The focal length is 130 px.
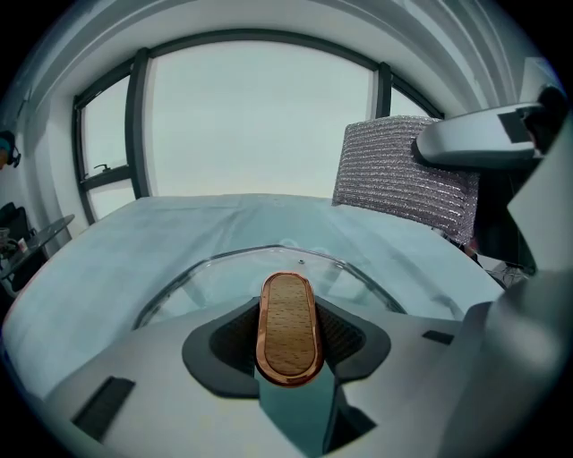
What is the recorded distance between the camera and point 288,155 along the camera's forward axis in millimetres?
778

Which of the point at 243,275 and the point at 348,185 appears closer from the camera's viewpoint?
the point at 348,185

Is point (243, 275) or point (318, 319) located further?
point (243, 275)

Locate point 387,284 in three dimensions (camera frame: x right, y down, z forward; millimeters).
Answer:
(160, 86, 178)

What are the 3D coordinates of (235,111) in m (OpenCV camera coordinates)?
(-0.303, -0.698, 0.607)

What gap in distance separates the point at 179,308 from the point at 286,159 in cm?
86.7

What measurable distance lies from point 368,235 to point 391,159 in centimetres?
26.9

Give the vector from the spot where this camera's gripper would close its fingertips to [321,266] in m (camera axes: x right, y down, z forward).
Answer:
(0.049, 0.005, 0.102)

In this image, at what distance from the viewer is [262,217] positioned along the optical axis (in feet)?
1.18

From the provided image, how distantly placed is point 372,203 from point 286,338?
0.12 m

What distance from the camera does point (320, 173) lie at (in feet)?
2.82

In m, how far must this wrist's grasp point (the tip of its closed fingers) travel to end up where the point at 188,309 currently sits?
0.13

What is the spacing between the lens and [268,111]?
25.15 inches

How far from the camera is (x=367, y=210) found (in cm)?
50.0

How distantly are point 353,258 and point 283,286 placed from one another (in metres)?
0.18

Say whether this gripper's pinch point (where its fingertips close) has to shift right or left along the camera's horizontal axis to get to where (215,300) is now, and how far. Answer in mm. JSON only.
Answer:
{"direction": "left", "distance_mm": 94}

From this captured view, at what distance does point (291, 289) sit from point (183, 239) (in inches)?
10.04

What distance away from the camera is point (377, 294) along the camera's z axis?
144mm

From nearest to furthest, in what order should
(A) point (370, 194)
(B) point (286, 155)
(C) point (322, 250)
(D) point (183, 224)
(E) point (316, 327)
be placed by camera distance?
(E) point (316, 327), (A) point (370, 194), (C) point (322, 250), (D) point (183, 224), (B) point (286, 155)

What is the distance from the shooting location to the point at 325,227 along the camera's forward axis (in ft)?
1.10

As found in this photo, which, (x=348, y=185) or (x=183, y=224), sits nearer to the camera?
(x=348, y=185)

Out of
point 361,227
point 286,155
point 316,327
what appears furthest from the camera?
point 286,155

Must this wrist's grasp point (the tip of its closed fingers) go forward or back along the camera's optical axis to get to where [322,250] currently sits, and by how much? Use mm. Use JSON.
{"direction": "forward", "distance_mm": 141}

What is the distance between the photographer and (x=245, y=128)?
2.169 ft

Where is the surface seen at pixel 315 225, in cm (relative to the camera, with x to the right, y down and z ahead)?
(7.4, -1.2, 34.1)

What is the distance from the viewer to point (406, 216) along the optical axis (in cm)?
7.9

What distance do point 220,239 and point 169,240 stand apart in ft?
0.37
